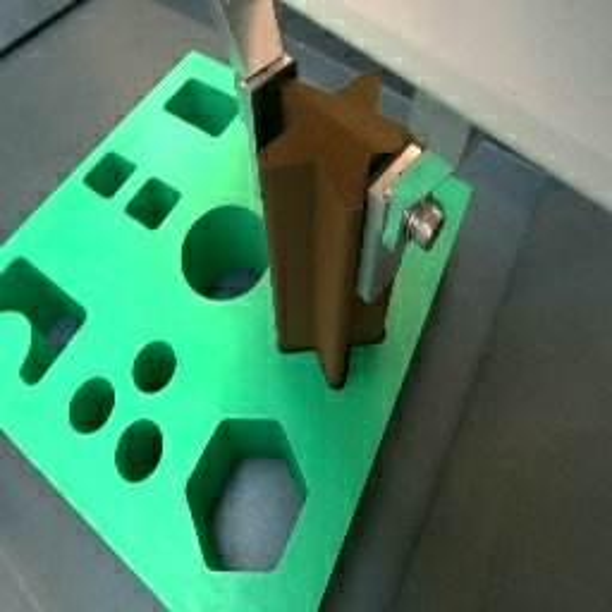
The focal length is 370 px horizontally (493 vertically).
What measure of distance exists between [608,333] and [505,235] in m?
0.11

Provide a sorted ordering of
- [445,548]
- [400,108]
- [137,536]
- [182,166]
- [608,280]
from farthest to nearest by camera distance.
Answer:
[400,108] → [182,166] → [608,280] → [445,548] → [137,536]

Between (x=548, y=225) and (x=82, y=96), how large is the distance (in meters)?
0.41

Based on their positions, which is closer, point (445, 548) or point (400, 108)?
point (445, 548)

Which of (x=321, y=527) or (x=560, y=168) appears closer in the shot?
(x=560, y=168)

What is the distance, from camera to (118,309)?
200 mm

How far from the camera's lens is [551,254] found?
242 millimetres

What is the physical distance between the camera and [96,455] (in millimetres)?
168

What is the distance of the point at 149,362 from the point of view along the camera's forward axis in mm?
197

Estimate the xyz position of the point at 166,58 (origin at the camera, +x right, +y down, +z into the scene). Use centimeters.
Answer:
(-13.7, -19.2, 38.2)

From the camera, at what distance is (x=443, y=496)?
0.20 m

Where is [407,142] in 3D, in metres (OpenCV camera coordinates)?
(0.035, -0.039, 0.119)

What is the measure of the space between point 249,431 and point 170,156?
5.91 inches

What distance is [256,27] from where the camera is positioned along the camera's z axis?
0.13 metres

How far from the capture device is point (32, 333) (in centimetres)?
19.7

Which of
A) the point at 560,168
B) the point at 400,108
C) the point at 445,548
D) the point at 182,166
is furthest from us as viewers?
the point at 400,108

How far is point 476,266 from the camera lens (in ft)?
0.88

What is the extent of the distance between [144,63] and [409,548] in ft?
1.31

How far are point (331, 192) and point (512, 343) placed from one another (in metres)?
0.17

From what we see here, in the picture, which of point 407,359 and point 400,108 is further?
point 400,108

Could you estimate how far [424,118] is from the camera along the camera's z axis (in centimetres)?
9.6

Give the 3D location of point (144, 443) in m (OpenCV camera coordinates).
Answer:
(-0.078, 0.052, 0.187)

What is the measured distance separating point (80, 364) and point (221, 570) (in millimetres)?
106
